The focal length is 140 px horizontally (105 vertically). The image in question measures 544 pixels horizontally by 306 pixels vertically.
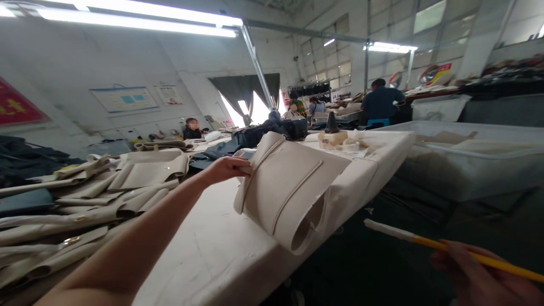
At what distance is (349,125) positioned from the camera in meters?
1.317

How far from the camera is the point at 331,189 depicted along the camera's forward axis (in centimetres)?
41.9

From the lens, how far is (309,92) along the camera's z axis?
6.954 metres

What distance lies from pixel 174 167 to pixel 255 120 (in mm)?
7114

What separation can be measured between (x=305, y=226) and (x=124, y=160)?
119.5 centimetres

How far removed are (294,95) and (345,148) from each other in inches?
117.03

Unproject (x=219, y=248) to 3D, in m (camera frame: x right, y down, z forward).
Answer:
(-0.123, 0.282, 0.305)

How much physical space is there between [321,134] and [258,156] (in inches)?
20.92

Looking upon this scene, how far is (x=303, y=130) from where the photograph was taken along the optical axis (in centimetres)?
111.6

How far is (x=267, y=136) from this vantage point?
36.5cm

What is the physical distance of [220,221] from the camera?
37.9 cm

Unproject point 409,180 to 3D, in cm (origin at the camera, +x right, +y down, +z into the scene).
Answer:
(86.9, 22.2, 87.4)

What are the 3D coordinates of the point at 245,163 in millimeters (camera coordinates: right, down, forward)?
(-69, 30, 319)

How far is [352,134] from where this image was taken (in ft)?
2.658

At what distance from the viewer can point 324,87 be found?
8.080 metres

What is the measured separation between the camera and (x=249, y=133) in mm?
1048
